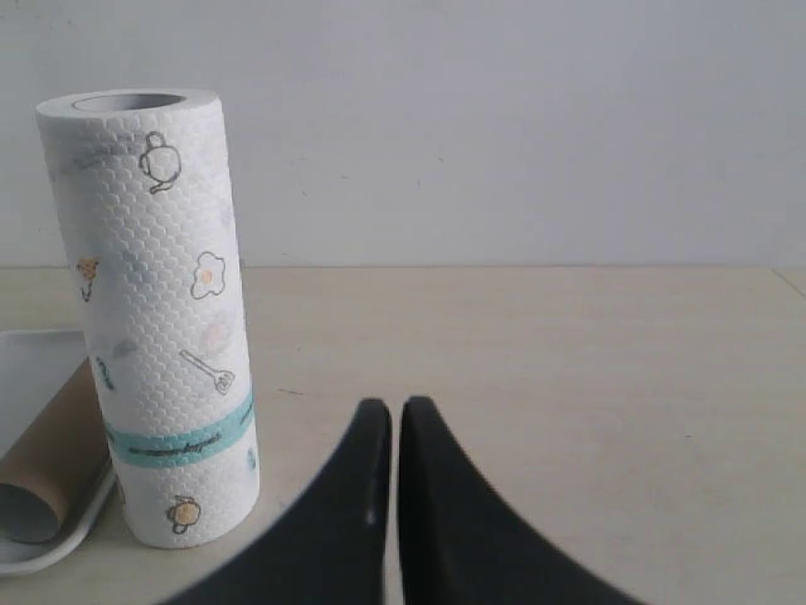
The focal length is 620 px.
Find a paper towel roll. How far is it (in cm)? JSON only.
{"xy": [135, 158], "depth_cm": 27.4}
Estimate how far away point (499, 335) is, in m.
0.576
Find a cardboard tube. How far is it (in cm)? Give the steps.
Location: (54, 463)
Edge pixels: (24, 432), (94, 482)
Size in pixels = sqrt((94 - 24)**2 + (482 - 432)**2) = 86 px
True size ~ 5.2 cm
Distance from the camera = focal length * true size / size in pixels = 620 * 5.2 / 86 = 37.5 cm
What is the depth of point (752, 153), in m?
0.644
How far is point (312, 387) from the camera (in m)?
0.508
